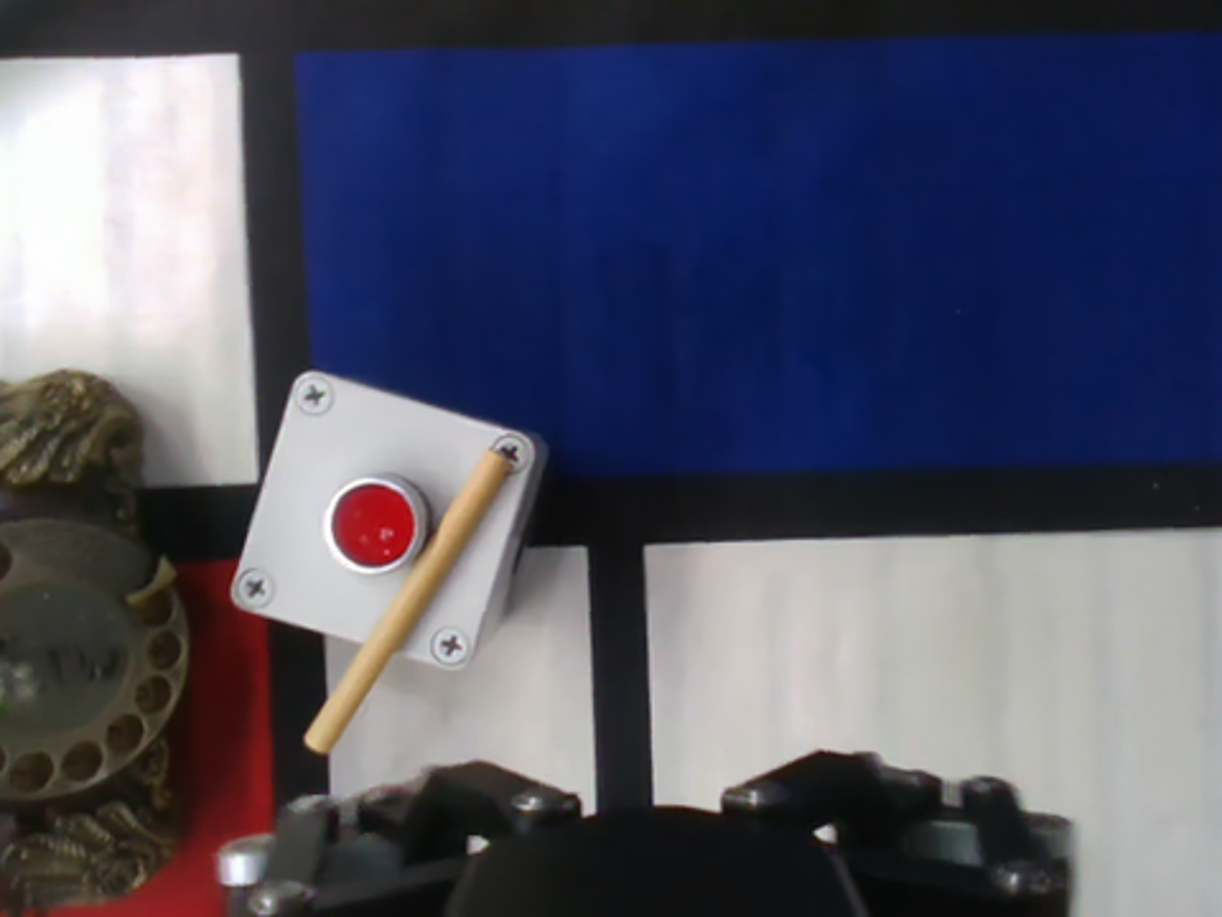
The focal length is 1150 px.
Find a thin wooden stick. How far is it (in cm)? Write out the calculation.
Location: (474, 497)
Opposite edges: (316, 749), (502, 456)
Apparent size = sqrt((502 - 316)^2 + (749 - 456)^2) = 347 px
True size: about 10.0 cm
Depth = focal length * true size / apparent size = 1150 * 10.0 / 347 = 33.1 cm
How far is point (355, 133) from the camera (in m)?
0.422
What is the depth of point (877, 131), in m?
0.425
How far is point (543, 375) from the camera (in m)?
0.424
